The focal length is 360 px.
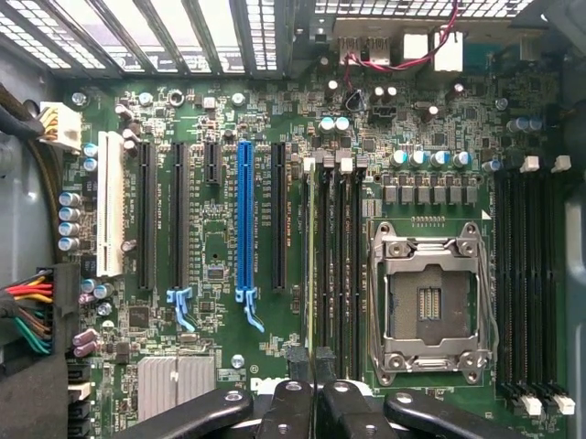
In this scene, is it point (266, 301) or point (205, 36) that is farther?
point (266, 301)

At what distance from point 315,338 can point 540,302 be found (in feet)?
0.491

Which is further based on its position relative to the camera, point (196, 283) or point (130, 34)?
point (196, 283)

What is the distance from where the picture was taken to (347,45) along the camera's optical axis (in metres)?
0.218

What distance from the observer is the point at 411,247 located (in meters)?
0.230

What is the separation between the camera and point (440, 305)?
23.1 cm

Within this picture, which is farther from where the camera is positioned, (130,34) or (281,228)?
(281,228)

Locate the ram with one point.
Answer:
(310, 257)

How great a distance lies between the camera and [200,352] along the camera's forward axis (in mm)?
228

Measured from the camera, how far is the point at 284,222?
9.02 inches

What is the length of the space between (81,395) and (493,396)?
261 mm

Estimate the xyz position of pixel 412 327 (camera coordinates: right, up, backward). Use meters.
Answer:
(0.077, -0.067, -0.230)

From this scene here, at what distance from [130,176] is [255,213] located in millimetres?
83

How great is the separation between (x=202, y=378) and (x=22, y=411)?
9.0 cm

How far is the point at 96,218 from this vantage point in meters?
0.228

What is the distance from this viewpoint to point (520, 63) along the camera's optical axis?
0.218m

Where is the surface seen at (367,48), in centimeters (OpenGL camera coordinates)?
(4.7, 10.9, -22.2)

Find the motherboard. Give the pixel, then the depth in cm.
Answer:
(221,367), 22.9 cm

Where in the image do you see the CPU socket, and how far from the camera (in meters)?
(430,303), 0.232 meters

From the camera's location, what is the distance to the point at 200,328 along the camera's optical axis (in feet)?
0.750
